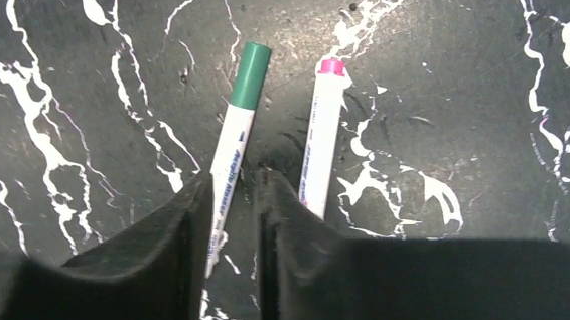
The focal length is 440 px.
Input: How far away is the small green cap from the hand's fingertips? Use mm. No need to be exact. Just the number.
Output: 72
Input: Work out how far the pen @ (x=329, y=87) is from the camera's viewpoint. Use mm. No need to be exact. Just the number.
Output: 196
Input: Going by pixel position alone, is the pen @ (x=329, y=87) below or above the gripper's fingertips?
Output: above
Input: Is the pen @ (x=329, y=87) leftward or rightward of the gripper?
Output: right
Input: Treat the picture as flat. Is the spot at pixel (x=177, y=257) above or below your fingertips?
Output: below
